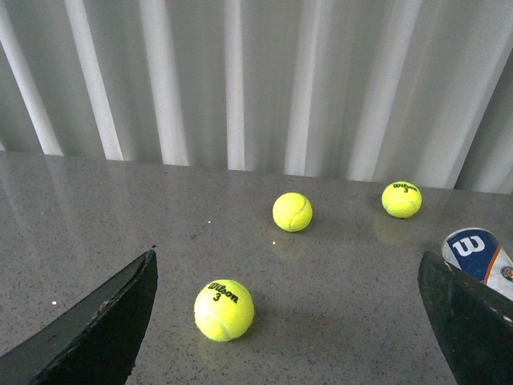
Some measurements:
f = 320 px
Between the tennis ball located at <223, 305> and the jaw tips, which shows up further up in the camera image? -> The jaw tips.
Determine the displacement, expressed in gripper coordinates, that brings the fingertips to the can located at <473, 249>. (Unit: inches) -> right by 9.8; down by 6.8; forward by 8.6
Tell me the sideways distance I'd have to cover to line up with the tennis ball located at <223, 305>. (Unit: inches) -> left by 1.7
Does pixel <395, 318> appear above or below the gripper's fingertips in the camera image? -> Below.
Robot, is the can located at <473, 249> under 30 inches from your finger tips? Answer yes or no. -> Yes.
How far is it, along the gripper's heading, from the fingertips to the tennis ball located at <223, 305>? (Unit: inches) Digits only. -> 6.5
